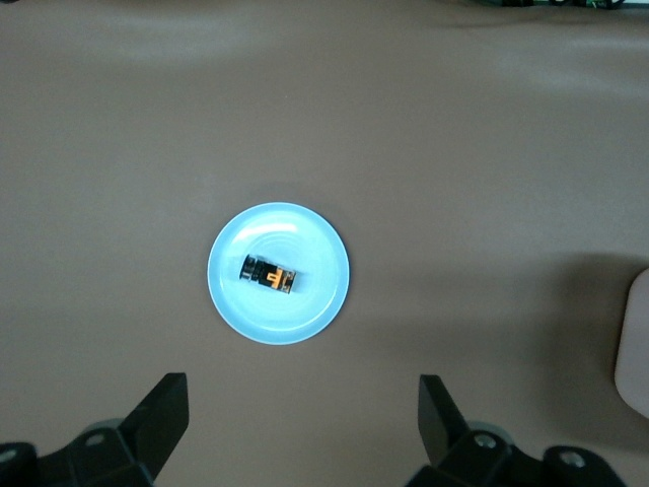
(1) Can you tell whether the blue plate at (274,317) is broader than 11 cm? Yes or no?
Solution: yes
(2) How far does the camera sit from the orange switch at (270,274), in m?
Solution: 0.491 m
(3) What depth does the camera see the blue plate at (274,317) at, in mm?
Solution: 527 mm
